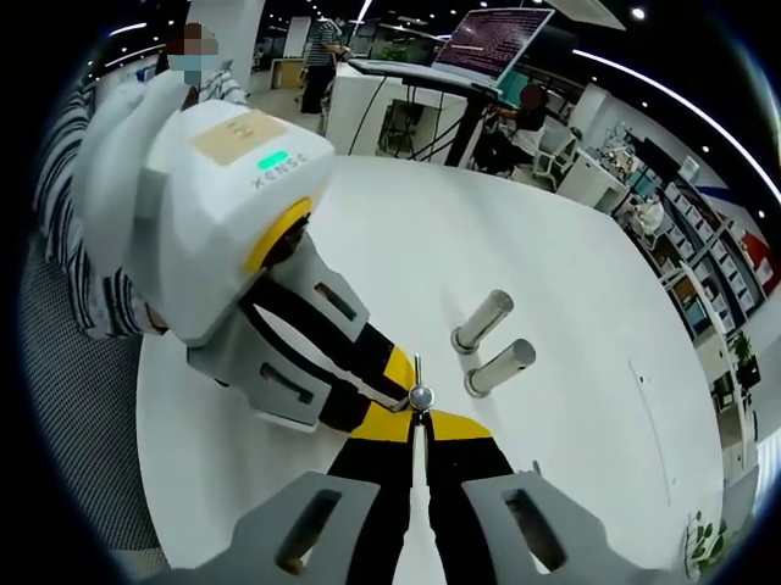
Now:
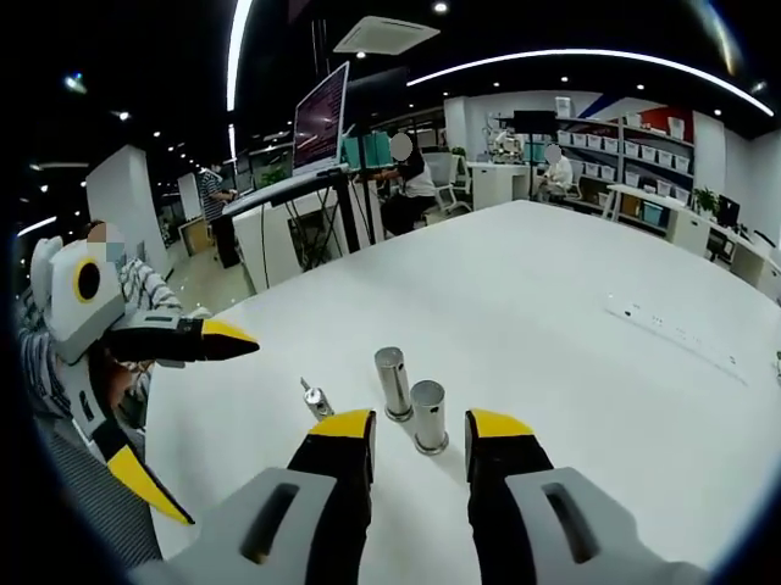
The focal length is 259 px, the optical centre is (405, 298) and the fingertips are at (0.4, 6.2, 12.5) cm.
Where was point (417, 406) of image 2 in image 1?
[506, 357]
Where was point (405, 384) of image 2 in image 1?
[492, 327]
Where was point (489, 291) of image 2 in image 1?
[563, 285]
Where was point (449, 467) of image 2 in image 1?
[480, 413]
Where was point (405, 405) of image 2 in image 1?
[475, 341]
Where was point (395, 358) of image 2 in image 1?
[506, 306]
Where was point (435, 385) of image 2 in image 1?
[531, 349]
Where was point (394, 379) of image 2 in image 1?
[491, 320]
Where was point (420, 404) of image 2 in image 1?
[514, 357]
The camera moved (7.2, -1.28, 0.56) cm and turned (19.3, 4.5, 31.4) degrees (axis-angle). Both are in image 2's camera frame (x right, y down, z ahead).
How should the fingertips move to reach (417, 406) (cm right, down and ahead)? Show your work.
In image 1: (506, 357)
Lens distortion: too large to triangulate
Depth by eye ≈ 13.5 cm
Right of the camera ≈ 0.6 cm
Down from the camera ≈ 6.0 cm
From the fingertips = (right, down, depth) − fingertips = (0.6, 6.0, 13.5) − (0.4, 6.2, 12.5) = (0.2, -0.2, 1.0) cm
If I closed now, would that point be between the fingertips? maybe
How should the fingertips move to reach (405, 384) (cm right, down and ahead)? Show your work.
In image 1: (492, 327)
Lens distortion: small
Without the rotation = (492, 327) rotated by (-19.3, -4.5, -31.4) degrees = (502, 367)
Shift in x = 502 − 405 = 97 px
Pixels from centre = 502 − 405 = 97 px
Depth = (focal length × move right − pixels from centre × move ahead) / shift = (259 × 7.2 − 97 × 0.56) / 97 = (1864.8 − 54.32) / 97 = 1810.48 / 97 = 18.7 cm
Right of the camera ≈ 0.0 cm
Down from the camera ≈ 6.5 cm
From the fingertips = (right, down, depth) − fingertips = (0.0, 6.5, 18.7) − (0.4, 6.2, 12.5) = (-0.4, 0.3, 6.2) cm
If I closed now, would that point be between the fingertips? no
